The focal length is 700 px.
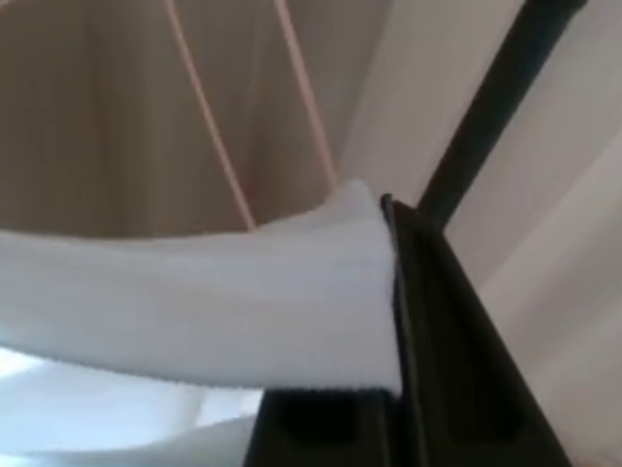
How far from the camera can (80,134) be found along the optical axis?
0.827 m

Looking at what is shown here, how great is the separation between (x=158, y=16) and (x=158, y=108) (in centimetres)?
11.5

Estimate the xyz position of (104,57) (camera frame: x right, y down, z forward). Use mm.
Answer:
(-208, -178, 717)

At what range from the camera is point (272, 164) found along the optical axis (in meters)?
0.816

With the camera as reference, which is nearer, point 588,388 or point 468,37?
point 468,37

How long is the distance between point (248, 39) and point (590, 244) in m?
0.465

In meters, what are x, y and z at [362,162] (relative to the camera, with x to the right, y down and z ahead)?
(0.055, -0.074, 0.742)

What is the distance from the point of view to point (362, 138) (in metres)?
0.718

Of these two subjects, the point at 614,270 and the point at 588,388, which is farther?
the point at 588,388

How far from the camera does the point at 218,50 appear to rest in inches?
26.83

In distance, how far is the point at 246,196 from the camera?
88.9 cm

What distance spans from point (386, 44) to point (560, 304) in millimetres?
502

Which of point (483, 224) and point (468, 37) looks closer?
point (468, 37)

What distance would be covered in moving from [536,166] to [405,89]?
0.532 feet

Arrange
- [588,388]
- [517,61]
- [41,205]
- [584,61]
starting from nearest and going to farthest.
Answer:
[517,61]
[584,61]
[41,205]
[588,388]

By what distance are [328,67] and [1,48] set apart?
1.051 ft

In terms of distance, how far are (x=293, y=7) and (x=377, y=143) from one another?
0.171m

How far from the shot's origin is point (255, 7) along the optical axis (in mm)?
637

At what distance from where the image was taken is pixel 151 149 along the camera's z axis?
0.783 meters

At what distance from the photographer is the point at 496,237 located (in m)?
0.809

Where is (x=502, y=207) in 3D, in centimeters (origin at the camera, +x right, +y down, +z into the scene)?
(21.2, -2.8, 77.5)

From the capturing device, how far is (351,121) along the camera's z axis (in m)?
0.699

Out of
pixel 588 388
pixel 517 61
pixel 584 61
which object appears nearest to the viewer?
pixel 517 61
